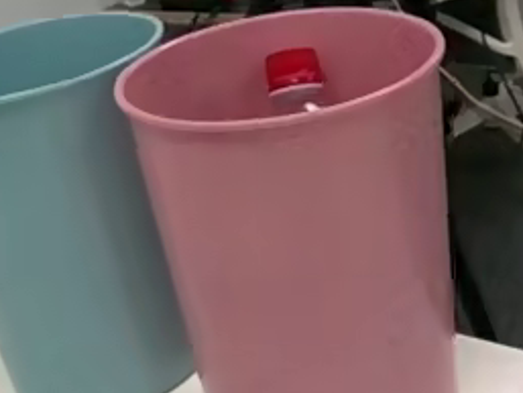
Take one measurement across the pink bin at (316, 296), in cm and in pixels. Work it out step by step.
Physical size ≈ 13.7 cm
Opposite edges: (170, 256), (446, 245)
Apparent size = √((446 - 170)² + (256 - 245)²) = 276 px
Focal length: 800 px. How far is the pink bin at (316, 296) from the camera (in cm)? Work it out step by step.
Distance from the camera = focal length · physical size / apparent size = 800 · 13.7 / 276 = 39.7 cm
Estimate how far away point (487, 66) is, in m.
2.26
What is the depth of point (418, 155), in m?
0.36
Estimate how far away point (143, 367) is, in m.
0.50
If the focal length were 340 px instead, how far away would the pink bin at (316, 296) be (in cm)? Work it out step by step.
Distance from the camera = focal length · physical size / apparent size = 340 · 13.7 / 276 = 16.9 cm
